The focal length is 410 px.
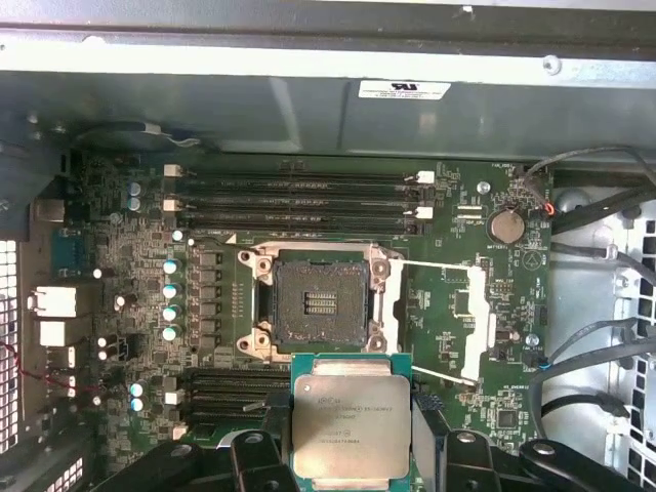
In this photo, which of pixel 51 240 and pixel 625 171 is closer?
pixel 51 240

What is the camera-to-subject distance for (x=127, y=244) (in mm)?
255

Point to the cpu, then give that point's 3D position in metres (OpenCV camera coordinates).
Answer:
(352, 426), at (0.009, 0.063, 0.144)

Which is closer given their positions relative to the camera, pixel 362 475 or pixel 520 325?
pixel 362 475

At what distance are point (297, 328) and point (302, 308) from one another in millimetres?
13

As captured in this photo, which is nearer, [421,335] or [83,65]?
[83,65]

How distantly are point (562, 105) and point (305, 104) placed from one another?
97 mm

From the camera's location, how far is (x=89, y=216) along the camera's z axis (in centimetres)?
25.4

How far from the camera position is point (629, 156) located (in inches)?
9.28

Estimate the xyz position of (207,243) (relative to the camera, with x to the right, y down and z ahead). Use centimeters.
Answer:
(-7.6, -0.5, 25.5)

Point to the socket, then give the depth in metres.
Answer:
(320, 299), 0.253 metres

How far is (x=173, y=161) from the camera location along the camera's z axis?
0.25m

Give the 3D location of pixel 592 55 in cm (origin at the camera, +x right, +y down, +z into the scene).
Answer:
(6.8, -5.0, 10.3)

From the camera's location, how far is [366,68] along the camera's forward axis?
4.07 inches

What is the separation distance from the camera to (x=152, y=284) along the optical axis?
25.5 centimetres

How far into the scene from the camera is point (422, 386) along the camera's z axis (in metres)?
0.26

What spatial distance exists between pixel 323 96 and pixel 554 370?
0.640ft

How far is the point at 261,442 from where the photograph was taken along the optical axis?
10.3 centimetres

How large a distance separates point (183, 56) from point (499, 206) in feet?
0.69
